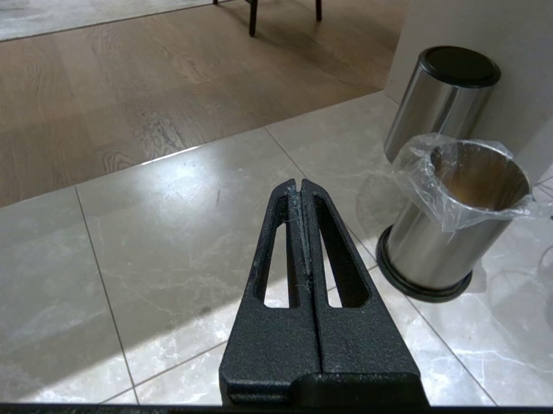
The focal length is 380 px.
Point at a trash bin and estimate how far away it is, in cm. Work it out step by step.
Location: (459, 177)
Edges: (380, 265), (508, 152)
Size in the image = sqrt((508 - 380)**2 + (265 - 152)**2) = 171 px
Physical size ~ 36.3 cm
Distance from the camera = focal length * physical size / size in the image = 380 * 36.3 / 171 = 80.7 cm
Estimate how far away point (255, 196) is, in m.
1.061
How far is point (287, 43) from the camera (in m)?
1.695
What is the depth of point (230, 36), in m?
1.720
